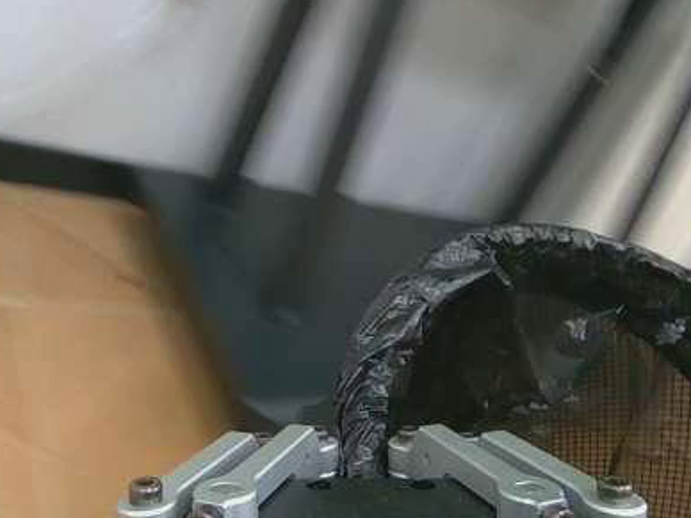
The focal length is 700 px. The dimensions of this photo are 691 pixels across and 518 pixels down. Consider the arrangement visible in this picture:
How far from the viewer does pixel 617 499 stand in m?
0.150

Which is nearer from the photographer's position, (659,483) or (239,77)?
(659,483)

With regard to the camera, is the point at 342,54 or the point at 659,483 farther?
the point at 342,54

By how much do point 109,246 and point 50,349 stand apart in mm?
213

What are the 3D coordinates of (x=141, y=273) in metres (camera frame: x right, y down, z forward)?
(-0.247, 0.017, 0.842)

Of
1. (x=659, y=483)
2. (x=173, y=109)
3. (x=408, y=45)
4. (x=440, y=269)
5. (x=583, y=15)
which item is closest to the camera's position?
(x=440, y=269)

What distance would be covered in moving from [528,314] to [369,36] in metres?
0.434

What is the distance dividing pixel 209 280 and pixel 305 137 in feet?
1.216

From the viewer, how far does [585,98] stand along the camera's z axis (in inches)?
42.06

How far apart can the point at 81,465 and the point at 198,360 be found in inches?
7.81

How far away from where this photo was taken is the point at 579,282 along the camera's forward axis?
10.48 inches

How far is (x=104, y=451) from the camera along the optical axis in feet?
1.982

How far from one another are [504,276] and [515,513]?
0.409 feet

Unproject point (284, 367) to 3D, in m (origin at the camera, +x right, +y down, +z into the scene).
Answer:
(-0.059, 0.104, 0.674)

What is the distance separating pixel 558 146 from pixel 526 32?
183 millimetres

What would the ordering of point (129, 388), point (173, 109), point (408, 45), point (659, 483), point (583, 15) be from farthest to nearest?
point (583, 15)
point (408, 45)
point (173, 109)
point (129, 388)
point (659, 483)

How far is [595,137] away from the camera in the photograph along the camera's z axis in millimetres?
1168

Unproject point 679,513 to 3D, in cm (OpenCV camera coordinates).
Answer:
(12.8, 9.8, 27.4)

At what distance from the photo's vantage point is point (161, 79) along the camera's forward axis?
87.9cm

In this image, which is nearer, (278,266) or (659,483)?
(659,483)

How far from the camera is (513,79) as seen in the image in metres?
1.138

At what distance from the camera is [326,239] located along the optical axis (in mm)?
711

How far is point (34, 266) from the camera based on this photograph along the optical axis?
761mm
